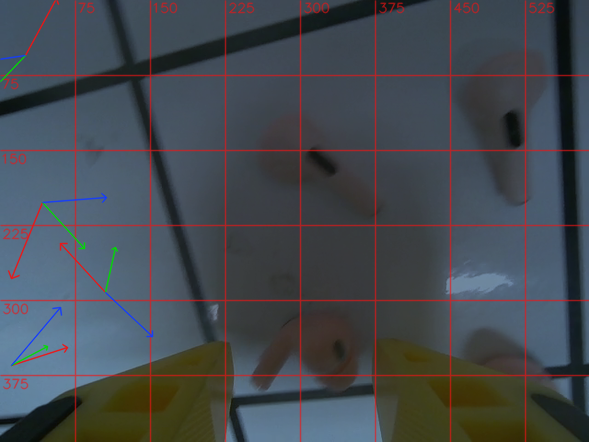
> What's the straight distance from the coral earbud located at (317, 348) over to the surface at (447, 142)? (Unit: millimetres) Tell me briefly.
roughly 63mm
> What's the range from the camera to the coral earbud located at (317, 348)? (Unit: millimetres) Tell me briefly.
Roughly 99mm.
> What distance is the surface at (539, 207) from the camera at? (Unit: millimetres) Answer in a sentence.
It's roughly 88mm from the lens.
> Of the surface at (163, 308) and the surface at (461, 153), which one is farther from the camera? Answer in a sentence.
I'd go with the surface at (163, 308).
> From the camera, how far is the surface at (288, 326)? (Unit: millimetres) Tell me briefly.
104mm from the camera.
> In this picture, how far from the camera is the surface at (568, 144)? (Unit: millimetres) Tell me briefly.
Around 83mm.
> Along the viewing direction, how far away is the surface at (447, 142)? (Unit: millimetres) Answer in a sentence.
Its depth is about 87mm.
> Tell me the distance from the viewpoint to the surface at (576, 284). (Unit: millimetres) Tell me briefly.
Maybe 91mm.
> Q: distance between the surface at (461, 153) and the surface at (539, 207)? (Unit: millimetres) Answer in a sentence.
It comes to 23mm.
